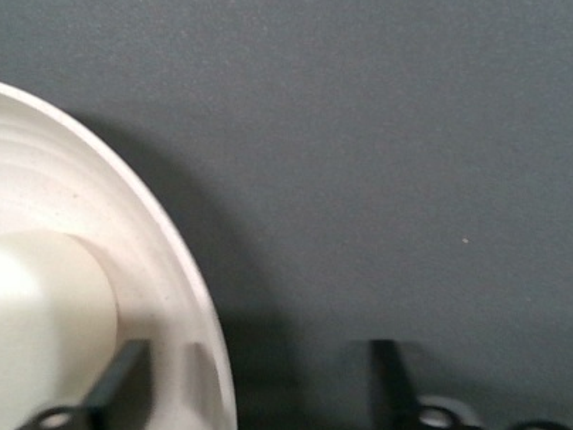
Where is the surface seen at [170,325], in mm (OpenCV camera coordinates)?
(-34, 33, 165)

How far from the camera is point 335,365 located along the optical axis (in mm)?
163

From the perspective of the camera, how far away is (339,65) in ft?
0.51

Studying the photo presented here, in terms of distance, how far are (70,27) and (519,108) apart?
139mm

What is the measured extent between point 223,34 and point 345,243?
7.2 centimetres

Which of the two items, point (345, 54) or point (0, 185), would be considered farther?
point (0, 185)

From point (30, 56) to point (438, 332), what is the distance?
15.4 centimetres

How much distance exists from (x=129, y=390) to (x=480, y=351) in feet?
0.31

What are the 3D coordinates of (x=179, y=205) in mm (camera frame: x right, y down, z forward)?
(-33, -3, 169)

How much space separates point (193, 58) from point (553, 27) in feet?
0.34

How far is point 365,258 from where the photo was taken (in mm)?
159

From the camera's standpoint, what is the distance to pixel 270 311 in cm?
16.6

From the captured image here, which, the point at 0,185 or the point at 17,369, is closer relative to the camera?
the point at 17,369

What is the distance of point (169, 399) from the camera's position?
0.17 meters

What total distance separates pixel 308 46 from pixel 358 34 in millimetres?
15

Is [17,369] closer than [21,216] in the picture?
Yes

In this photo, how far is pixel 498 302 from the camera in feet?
0.50

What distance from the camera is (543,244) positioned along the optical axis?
14.8 centimetres

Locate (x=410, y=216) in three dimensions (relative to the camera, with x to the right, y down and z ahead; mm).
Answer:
(35, 0, 155)

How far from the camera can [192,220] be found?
16.9 cm

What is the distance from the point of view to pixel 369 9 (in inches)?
5.99
